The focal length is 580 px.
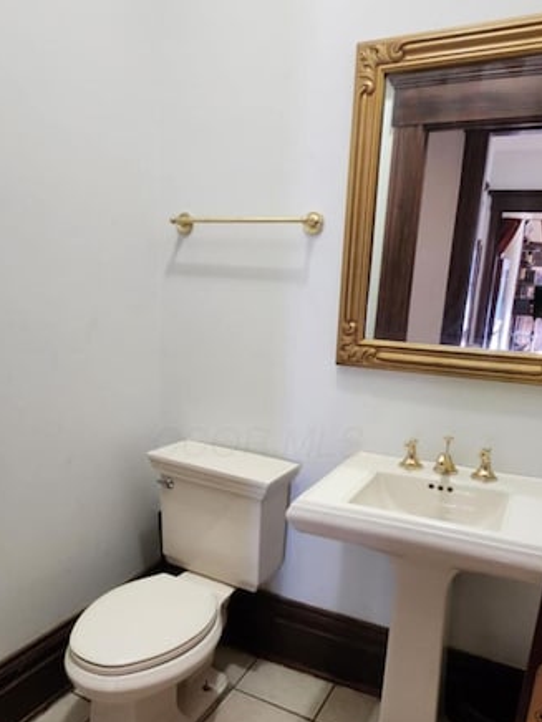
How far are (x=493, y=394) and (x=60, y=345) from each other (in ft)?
3.99

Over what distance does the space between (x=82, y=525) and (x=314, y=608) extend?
0.81m

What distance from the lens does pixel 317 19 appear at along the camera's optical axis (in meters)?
1.74

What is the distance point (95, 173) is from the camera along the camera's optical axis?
69.8 inches

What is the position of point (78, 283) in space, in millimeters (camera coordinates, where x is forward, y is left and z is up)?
(1729, 564, 208)

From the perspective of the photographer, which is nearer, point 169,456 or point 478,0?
point 478,0

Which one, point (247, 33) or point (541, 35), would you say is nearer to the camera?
point (541, 35)

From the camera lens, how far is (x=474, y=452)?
161 centimetres

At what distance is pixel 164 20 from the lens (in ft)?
6.42

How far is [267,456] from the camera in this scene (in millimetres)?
1898

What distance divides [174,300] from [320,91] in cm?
76

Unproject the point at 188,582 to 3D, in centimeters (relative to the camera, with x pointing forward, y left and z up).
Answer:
(173, 26, -70)

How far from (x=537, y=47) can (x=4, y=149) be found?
1.30 m

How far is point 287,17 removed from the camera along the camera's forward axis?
1773mm

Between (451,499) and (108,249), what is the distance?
1249 millimetres

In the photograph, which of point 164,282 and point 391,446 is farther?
point 164,282

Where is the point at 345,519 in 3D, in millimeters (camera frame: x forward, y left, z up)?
(1306, -171, -374)

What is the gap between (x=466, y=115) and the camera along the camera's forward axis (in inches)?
62.8

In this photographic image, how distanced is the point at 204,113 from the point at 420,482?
1298 millimetres

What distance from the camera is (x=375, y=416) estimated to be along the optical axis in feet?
5.67

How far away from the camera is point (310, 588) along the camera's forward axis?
6.12 feet
